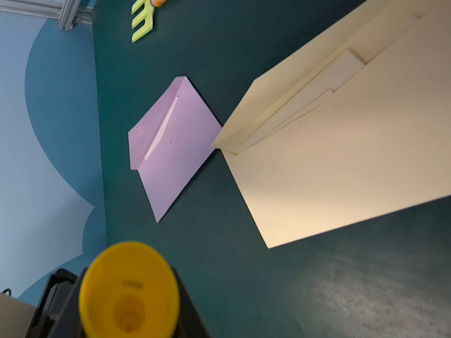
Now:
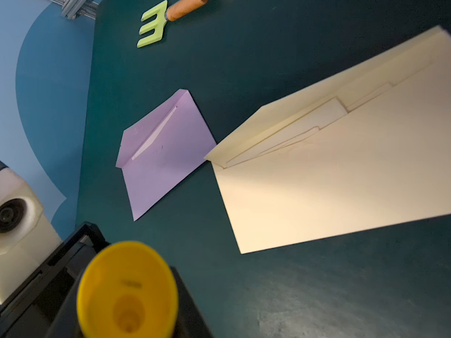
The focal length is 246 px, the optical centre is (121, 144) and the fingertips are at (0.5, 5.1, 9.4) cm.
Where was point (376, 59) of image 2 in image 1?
out of view
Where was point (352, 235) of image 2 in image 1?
[397, 214]
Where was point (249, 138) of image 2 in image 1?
[256, 115]
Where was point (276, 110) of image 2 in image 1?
[277, 78]
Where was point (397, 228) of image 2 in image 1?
out of view
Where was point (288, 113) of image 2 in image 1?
[294, 79]
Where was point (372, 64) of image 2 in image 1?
out of view
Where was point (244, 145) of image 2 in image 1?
[253, 125]
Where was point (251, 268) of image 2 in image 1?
[281, 263]
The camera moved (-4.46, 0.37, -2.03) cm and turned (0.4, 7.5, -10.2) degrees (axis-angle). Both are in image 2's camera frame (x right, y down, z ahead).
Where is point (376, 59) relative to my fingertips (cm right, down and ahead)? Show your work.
Match in image 1: out of view, so can't triangulate
Depth ≈ 19.8 cm
Right of the camera ≈ 20.7 cm
Down from the camera ≈ -6.4 cm
From the fingertips = (right, down, depth) - fingertips = (20.7, -6.4, 19.8) - (0.5, 5.1, 9.4) = (20.2, -11.5, 10.4) cm
Between the fingers? no
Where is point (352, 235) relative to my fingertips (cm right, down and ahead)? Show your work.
Match in image 1: (397, 214)
Lens distortion: small
Corrected for the turn = (397, 214) rotated by (-0.4, -7.5, 10.2) degrees = (320, 247)
Parallax in x = 320 - 352 = -32 px
Pixels from centre = 320 - 121 = 199 px
Depth = (focal length × move right - pixels from centre × move ahead) / parallax = (246 × (-4.46) - 199 × (-2.03)) / (-32) = (-1097.16 - (-403.97)) / (-32) = -693.19 / (-32) = 21.7 cm
Right of the camera ≈ 20.4 cm
Down from the camera ≈ 7.6 cm
From the fingertips = (right, down, depth) - fingertips = (20.4, 7.6, 21.7) - (0.5, 5.1, 9.4) = (19.9, 2.5, 12.3) cm
Between the fingers? no
